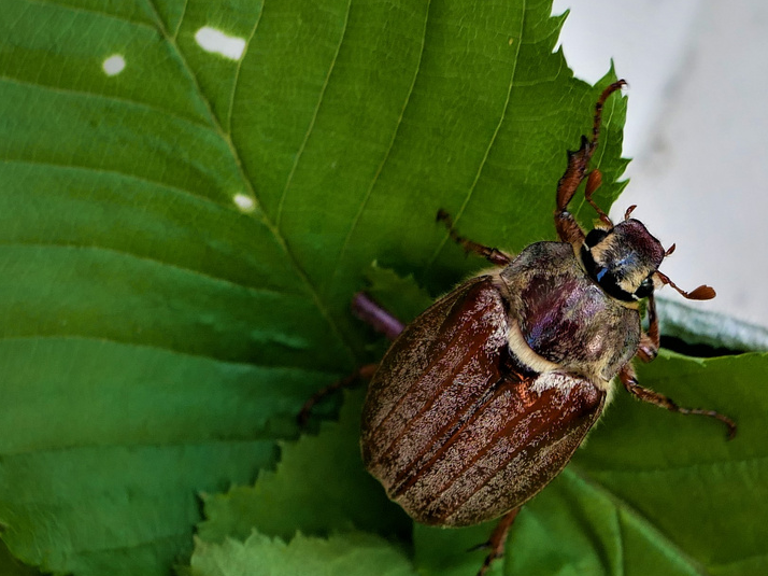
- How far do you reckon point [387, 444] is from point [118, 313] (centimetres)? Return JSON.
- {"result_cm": 2.1}
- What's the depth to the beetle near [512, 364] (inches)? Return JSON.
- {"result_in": 4.3}
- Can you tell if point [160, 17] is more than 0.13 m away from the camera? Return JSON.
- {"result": false}
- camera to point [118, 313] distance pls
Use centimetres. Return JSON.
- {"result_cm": 10.5}
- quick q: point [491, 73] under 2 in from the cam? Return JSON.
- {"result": false}
